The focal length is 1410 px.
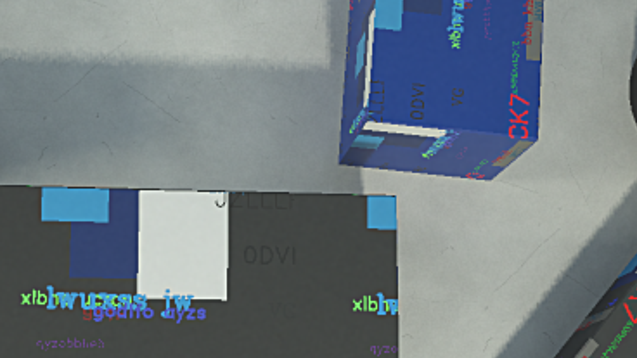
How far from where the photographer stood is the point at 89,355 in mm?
504

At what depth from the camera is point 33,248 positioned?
51.0 cm

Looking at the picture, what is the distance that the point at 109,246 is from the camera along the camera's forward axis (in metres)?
0.514

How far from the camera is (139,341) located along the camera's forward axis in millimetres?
508

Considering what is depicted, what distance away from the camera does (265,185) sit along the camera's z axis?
59.6 centimetres

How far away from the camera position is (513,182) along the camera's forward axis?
24.12 inches

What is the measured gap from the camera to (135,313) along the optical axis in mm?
510
